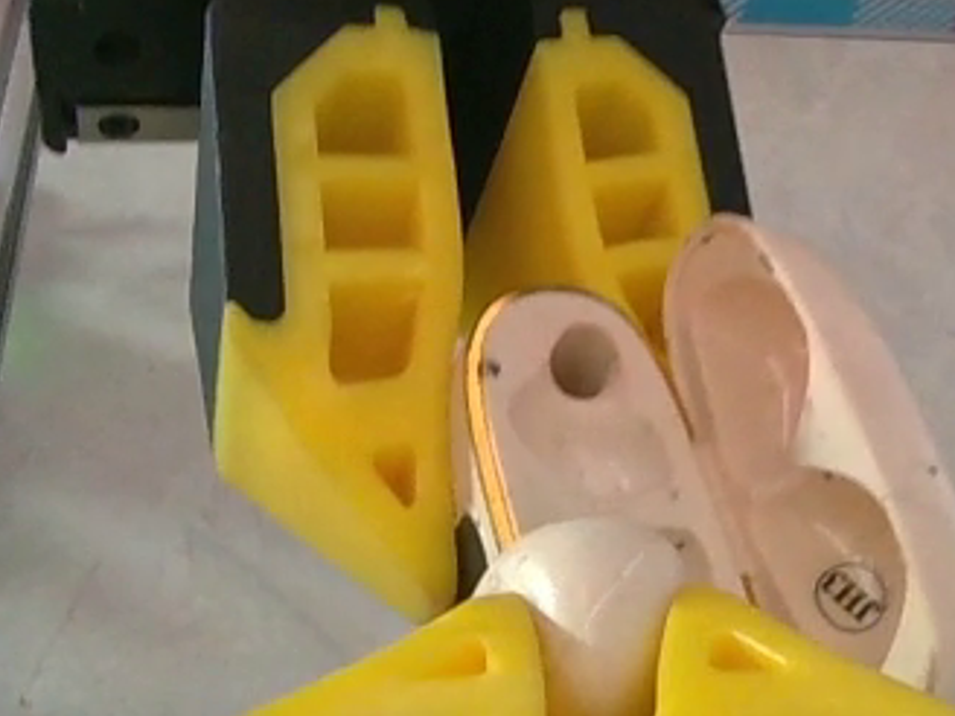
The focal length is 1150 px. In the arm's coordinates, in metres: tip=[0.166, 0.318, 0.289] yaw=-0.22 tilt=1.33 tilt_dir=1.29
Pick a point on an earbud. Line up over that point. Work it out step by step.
Earbud: pixel (592, 609)
Going straight down, the gripper lands at: (601, 668)
Gap right in the image ≈ -0.003 m
Gap up in the image ≈ -0.001 m
Image right, in the arm's axes = (cos(yaw), sin(yaw)) = (cos(-0.22), sin(-0.22)) = (0.976, -0.218)
Image up, in the arm's axes = (-sin(yaw), cos(yaw)) = (0.218, 0.976)
Move = gap right × image right + gap up × image up = -0.003 × (0.976, -0.218) + (-0.001) × (0.218, 0.976) = (-0.003, 0.000) m
Target = tip + move = (0.166, 0.318) + (-0.003, 0.000) = (0.163, 0.318) m
Distance to move = √((-0.003)² + 0.000²) = 0.003 m
Lined up before the move (within 0.02 m)? 0.003 < 0.02, so yes
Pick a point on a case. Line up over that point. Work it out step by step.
Case: pixel (575, 394)
Going straight down, the gripper lands at: (601, 668)
Gap right in the image ≈ -0.001 m
Gap up in the image ≈ 0.035 m
Image right, in the arm's axes = (cos(yaw), sin(yaw)) = (cos(-0.22), sin(-0.22)) = (0.976, -0.218)
Image up, in the arm's axes = (-sin(yaw), cos(yaw)) = (0.218, 0.976)
Move = gap right × image right + gap up × image up = -0.001 × (0.976, -0.218) + 0.035 × (0.218, 0.976) = (0.007, 0.034) m
Target = tip + move = (0.166, 0.318) + (0.007, 0.034) = (0.173, 0.352) m
Distance to move = √(0.007² + 0.034²) = 0.035 m
Lined up before the move (within 0.02 m)? 0.035 ≥ 0.02, so no
